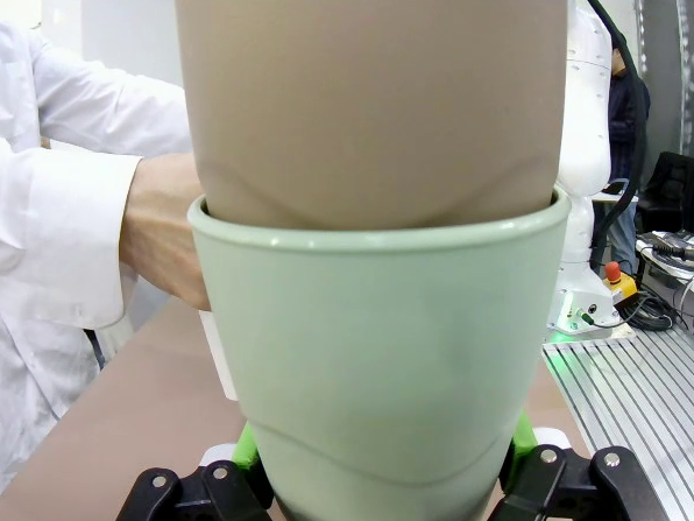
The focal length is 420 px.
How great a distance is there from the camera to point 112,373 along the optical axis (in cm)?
50.8

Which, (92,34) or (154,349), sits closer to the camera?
(154,349)

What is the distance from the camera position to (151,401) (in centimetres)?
45.4

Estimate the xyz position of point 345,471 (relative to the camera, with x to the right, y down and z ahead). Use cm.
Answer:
(0.0, 4.1, 7.6)

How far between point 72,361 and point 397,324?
59.9 cm

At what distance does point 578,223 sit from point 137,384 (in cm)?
80.5

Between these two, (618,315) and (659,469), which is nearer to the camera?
(659,469)

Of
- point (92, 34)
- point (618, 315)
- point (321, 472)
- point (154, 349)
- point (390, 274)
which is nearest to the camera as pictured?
point (390, 274)

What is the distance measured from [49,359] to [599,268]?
1.05m

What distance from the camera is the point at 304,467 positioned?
0.08 meters

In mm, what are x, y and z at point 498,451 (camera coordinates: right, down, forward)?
(35, 43, 85)

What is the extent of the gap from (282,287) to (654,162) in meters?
4.04

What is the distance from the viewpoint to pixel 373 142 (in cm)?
5.5

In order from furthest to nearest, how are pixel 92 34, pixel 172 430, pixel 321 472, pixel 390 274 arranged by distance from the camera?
pixel 92 34 → pixel 172 430 → pixel 321 472 → pixel 390 274

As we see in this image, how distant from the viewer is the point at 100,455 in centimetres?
36.4

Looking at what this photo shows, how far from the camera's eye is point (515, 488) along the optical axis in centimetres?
8.0

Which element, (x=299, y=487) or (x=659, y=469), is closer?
(x=299, y=487)

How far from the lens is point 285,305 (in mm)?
63

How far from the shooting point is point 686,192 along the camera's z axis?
2035 millimetres

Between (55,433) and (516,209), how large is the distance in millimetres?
538

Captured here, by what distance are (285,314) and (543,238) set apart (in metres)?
0.04

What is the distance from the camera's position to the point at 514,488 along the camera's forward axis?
81mm

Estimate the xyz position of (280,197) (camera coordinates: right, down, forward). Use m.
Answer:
(-0.010, -0.009, 0.060)
